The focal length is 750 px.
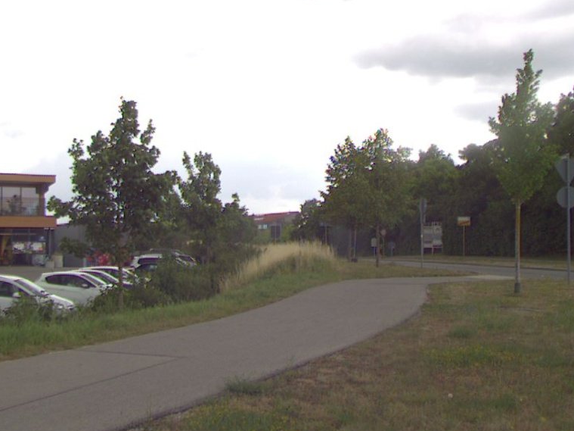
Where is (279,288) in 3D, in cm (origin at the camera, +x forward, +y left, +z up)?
(1814, 21, -170)

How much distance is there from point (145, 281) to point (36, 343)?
12882 millimetres

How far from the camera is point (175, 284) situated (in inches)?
958

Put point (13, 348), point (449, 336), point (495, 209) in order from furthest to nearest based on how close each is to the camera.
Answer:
point (495, 209), point (449, 336), point (13, 348)

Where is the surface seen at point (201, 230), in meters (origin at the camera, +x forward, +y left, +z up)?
(33.86, 3.91, -0.66)

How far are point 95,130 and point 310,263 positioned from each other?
10.8 metres

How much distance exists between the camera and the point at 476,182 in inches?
2520

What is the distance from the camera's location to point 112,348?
29.5ft

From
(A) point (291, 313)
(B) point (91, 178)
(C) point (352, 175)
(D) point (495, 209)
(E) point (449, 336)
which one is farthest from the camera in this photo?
(D) point (495, 209)

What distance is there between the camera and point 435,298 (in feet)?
52.2

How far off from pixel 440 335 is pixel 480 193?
55917mm

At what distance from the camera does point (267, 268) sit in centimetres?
2403

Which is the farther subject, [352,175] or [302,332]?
[352,175]

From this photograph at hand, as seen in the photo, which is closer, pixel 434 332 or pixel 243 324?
pixel 434 332

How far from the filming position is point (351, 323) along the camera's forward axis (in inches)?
447

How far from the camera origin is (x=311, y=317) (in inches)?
484

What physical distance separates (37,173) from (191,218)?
37977mm

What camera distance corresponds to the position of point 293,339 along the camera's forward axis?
377 inches

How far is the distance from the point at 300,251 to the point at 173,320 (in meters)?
16.4

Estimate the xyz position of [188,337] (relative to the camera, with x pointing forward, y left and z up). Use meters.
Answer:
(9.97, 1.33, -1.57)

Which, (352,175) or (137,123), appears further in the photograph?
(352,175)

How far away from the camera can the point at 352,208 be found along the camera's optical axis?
34.3 metres

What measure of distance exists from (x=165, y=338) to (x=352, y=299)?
21.0ft
